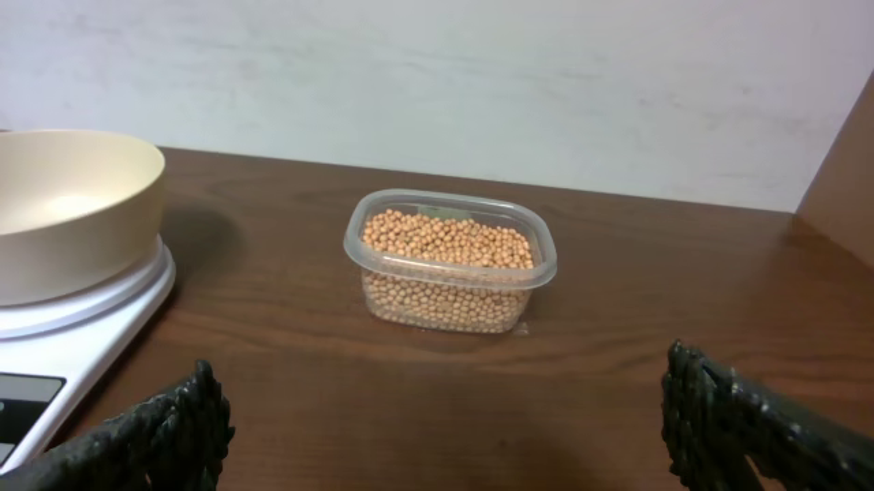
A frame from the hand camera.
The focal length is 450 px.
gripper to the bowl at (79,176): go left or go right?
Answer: Left.
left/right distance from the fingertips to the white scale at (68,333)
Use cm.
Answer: Left by 23.0 cm.
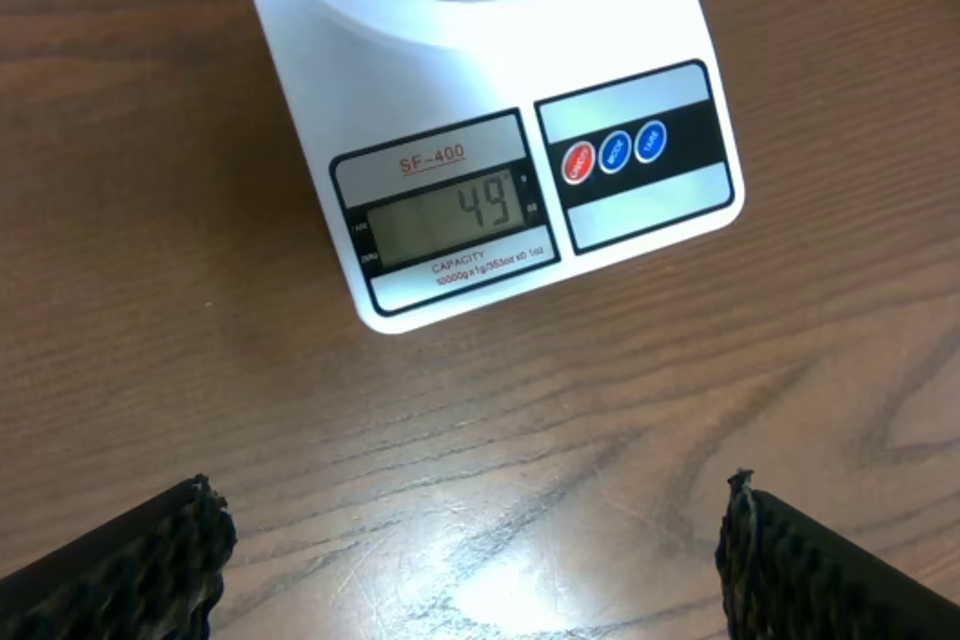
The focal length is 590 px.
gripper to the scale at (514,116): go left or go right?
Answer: Right.
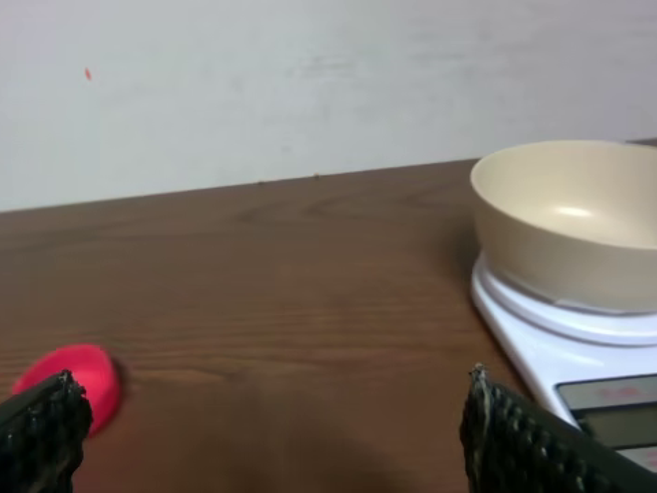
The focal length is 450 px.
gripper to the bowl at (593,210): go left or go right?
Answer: Right.
